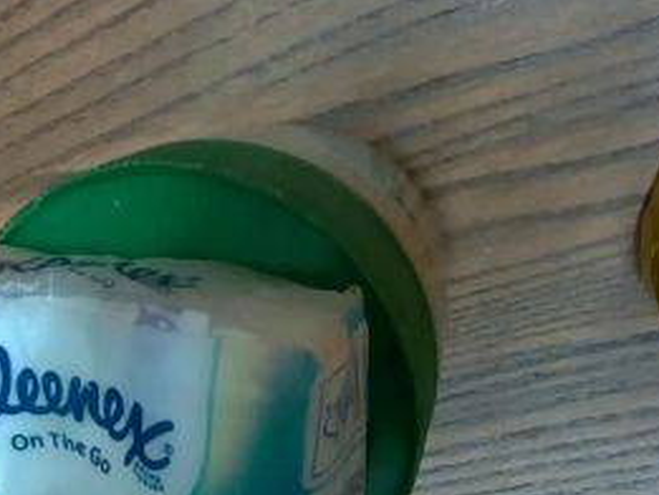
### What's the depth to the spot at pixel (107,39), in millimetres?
185 millimetres

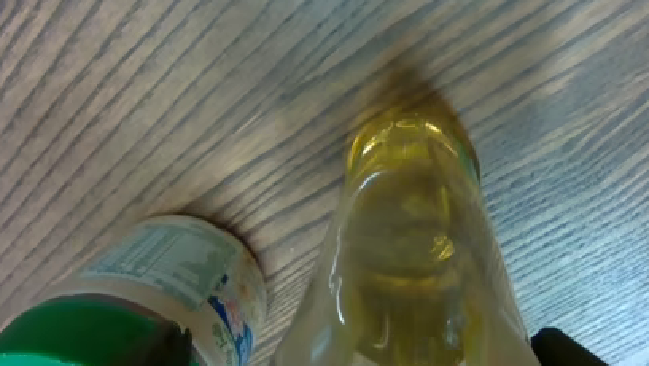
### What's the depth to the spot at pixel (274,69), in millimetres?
181 millimetres

